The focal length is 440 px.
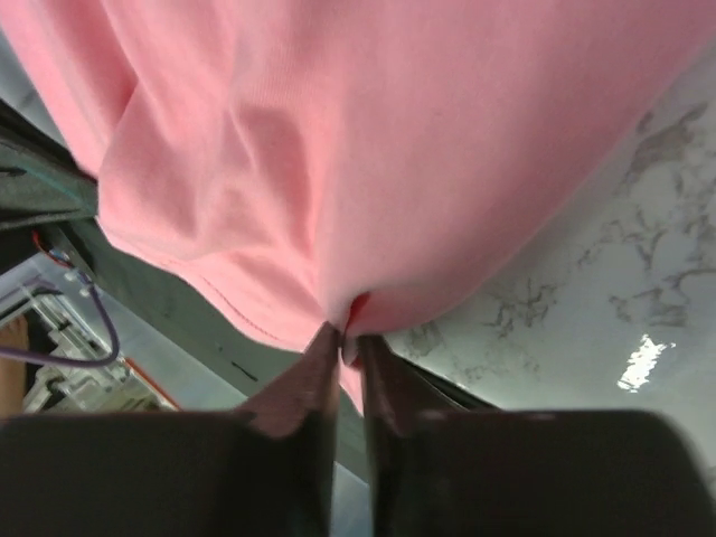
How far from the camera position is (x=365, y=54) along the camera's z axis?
7.7 cm

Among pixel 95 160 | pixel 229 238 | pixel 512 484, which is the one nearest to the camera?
pixel 512 484

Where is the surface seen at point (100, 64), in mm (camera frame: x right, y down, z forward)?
(-78, -63, 133)

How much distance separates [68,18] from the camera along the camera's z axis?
12.6 cm

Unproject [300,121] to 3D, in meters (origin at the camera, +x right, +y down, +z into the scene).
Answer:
(-0.012, -0.032, 0.095)

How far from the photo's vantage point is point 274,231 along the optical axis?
0.12 meters

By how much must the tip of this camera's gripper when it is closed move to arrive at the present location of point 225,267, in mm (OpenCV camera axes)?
(-44, -21, 4)

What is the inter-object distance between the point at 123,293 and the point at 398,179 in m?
0.33

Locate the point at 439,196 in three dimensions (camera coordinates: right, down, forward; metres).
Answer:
(0.016, -0.014, 0.084)

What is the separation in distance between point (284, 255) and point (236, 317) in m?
0.06

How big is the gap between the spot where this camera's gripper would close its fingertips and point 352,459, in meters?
0.13

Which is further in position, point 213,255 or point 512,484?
point 213,255

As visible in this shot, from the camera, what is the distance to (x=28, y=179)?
0.19 meters

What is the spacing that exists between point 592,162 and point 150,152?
12.2 cm

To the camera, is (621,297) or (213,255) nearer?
(621,297)

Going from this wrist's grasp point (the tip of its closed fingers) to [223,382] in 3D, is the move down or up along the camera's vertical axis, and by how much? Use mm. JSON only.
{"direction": "down", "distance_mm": 65}

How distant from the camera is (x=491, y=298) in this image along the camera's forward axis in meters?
0.10

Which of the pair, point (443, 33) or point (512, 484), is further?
point (443, 33)

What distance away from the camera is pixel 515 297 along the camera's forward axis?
0.10 metres

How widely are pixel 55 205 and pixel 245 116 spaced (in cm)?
15.7

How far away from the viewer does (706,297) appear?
0.234 feet

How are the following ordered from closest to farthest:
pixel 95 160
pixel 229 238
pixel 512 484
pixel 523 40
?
pixel 512 484 → pixel 523 40 → pixel 229 238 → pixel 95 160

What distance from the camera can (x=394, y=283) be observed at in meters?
0.10

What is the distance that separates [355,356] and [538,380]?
53mm

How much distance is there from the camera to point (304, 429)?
6.4 centimetres

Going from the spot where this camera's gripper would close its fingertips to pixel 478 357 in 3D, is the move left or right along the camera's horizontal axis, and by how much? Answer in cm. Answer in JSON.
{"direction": "right", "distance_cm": 3.6}

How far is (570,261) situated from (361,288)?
0.05 metres
